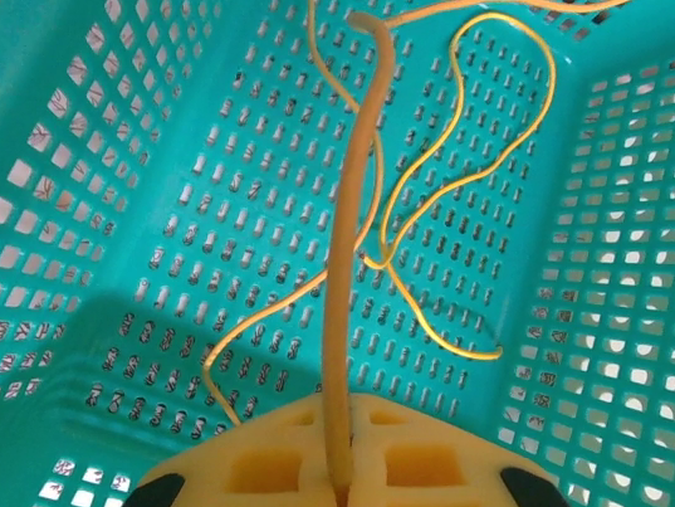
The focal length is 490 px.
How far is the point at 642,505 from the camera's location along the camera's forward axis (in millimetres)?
182

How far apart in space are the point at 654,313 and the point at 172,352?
204 mm

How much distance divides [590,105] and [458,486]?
0.909 feet

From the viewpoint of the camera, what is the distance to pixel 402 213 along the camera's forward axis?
250 mm

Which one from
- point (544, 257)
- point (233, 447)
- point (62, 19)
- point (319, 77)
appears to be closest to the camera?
point (233, 447)

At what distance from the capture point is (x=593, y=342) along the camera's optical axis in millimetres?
224

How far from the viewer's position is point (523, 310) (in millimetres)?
262

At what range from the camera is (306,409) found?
84 millimetres

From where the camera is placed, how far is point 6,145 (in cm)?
11.3

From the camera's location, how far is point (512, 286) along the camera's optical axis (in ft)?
0.878

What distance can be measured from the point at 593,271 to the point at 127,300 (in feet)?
0.706

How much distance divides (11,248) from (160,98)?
0.086 m

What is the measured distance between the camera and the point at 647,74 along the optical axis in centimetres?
25.3

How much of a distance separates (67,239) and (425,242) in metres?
0.166

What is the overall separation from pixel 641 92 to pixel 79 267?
28.2 cm

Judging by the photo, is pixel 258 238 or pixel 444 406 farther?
pixel 444 406

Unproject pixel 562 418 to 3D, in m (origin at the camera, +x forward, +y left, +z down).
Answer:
(0.221, -0.100, 0.073)

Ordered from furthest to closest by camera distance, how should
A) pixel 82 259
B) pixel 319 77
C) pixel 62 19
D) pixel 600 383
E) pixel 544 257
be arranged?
pixel 544 257, pixel 319 77, pixel 600 383, pixel 82 259, pixel 62 19

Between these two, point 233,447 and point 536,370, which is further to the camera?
point 536,370

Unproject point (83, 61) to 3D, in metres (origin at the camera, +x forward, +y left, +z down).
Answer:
(0.129, 0.069, -0.052)

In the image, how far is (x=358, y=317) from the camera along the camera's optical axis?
0.238m

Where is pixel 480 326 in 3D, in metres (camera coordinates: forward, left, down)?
(0.261, -0.076, 0.038)

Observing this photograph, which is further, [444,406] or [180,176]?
[444,406]
